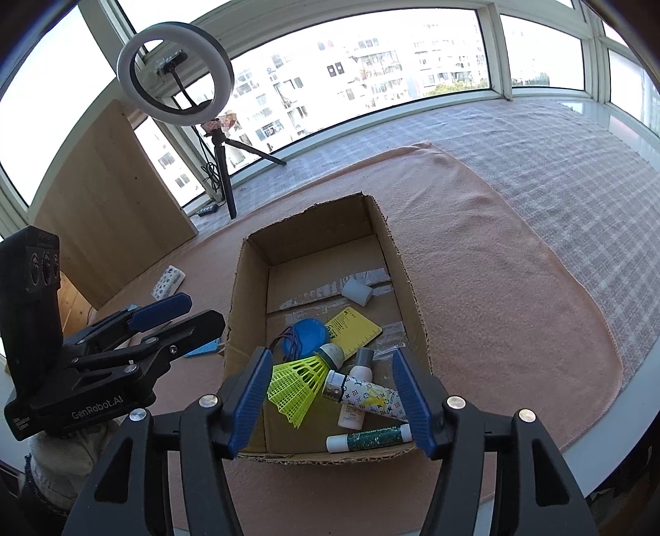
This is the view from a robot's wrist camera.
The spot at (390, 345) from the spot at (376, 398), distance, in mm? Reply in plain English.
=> The direct distance between the spot at (390, 345) and the spot at (376, 398) works out to 62 mm.
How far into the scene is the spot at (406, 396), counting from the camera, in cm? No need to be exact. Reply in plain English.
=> In this image, the depth of the spot at (406, 396) is roughly 9 cm.
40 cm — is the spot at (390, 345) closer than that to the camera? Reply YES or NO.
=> YES
